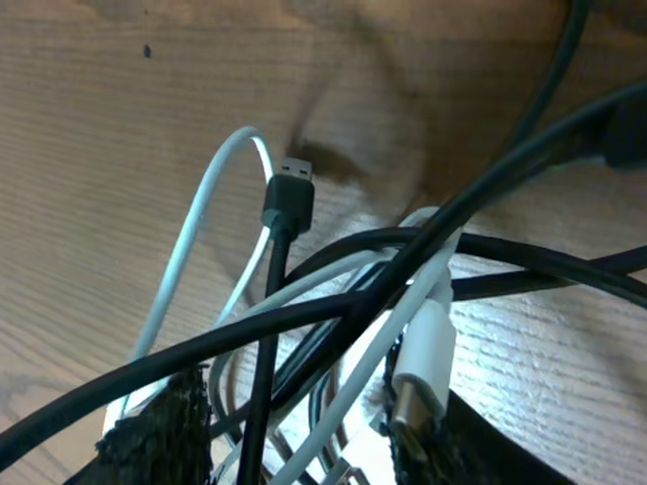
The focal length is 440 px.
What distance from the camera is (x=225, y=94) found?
155 mm

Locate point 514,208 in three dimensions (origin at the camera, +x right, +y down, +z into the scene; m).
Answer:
(0.056, -0.010, 0.134)

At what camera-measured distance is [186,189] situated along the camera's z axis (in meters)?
0.170

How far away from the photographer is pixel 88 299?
20.4cm

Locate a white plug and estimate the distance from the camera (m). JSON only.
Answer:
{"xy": [429, 342], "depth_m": 0.084}

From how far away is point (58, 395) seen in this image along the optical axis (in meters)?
0.231

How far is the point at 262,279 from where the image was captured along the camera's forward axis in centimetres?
16.9

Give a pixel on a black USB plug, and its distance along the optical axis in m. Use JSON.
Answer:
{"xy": [287, 182], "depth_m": 0.134}

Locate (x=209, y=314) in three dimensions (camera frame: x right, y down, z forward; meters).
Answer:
(-0.048, 0.030, 0.181)

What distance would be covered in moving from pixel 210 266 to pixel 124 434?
11.4 cm

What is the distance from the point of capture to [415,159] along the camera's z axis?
140 millimetres

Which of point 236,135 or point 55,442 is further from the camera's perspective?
point 55,442

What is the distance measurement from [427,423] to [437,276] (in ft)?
0.119

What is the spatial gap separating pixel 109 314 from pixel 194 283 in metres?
0.056

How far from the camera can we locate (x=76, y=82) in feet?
0.578

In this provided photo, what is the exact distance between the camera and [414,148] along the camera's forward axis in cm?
13.9

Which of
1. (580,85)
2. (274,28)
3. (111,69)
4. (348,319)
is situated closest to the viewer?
(348,319)

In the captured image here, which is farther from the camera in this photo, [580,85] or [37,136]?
[37,136]
